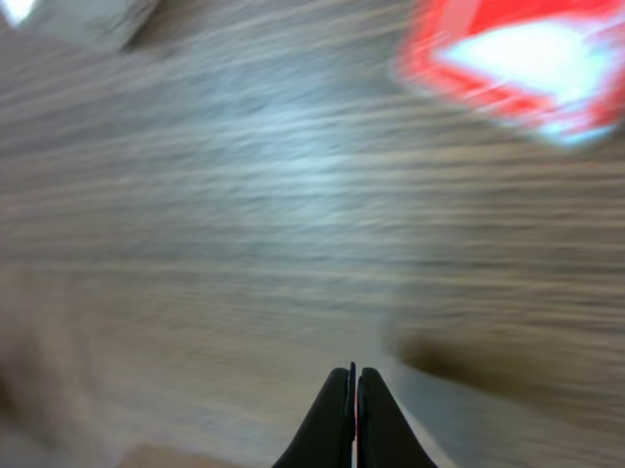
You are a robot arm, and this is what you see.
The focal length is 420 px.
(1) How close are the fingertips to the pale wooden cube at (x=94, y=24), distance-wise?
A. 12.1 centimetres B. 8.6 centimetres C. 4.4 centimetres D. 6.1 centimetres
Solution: A
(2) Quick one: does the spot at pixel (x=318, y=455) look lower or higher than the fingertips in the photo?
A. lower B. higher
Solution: A
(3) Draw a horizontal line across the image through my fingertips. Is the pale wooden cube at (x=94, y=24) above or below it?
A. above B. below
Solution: A
